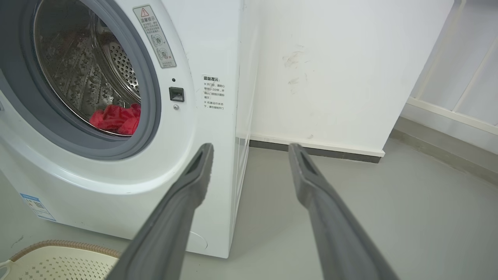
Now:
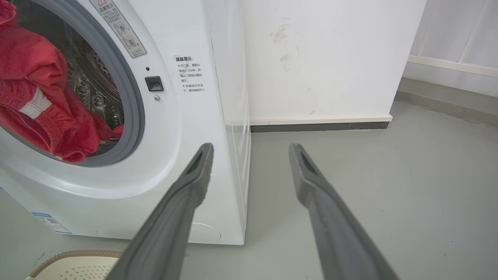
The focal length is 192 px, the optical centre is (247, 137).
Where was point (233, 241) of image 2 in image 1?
[218, 253]
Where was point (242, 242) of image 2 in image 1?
[226, 256]
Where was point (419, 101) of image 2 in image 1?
[411, 141]
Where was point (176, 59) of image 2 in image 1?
[204, 78]
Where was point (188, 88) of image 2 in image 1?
[209, 105]
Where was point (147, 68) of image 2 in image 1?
[173, 79]
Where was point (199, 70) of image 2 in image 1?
[223, 90]
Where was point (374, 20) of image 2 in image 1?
[380, 61]
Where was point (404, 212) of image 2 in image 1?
[385, 247]
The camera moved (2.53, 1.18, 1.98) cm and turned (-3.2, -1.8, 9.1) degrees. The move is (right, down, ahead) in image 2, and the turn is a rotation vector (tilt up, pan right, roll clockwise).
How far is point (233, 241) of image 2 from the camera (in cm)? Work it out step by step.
Match in image 1: (218, 253)
Lens distortion: small
With the camera's turn undone = (218, 253) rotated by (3.2, 1.8, -9.1) degrees = (242, 241)
Parallax in x = 242 - 233 = 9 px, too small to triangulate
Depth ≈ 51.4 cm
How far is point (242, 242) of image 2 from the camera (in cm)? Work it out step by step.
Match in image 1: (226, 256)
Lens distortion: small
With the camera's turn undone = (226, 256) rotated by (3.2, 1.8, -9.1) degrees = (250, 243)
Parallax in x = 250 - 242 = 8 px, too small to triangulate
Depth ≈ 51.8 cm
